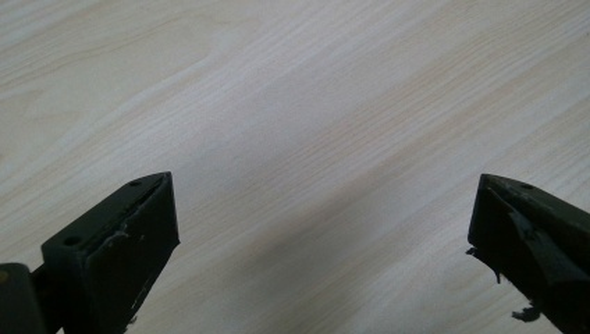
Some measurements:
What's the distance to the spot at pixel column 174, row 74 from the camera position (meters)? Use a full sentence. The spot at pixel column 174, row 74 lies at roughly 0.156 metres from the camera.
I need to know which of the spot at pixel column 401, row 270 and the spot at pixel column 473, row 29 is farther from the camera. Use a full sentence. Measured from the camera, the farther of the spot at pixel column 401, row 270 and the spot at pixel column 473, row 29 is the spot at pixel column 473, row 29.
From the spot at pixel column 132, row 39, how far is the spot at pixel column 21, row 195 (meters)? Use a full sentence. In the real scene, the spot at pixel column 132, row 39 and the spot at pixel column 21, row 195 are separated by 0.094 metres, point to point.
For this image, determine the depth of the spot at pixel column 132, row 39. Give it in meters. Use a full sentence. The distance from the camera to the spot at pixel column 132, row 39 comes out to 0.160 metres.
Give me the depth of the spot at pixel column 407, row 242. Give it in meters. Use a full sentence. The depth of the spot at pixel column 407, row 242 is 0.141 metres.
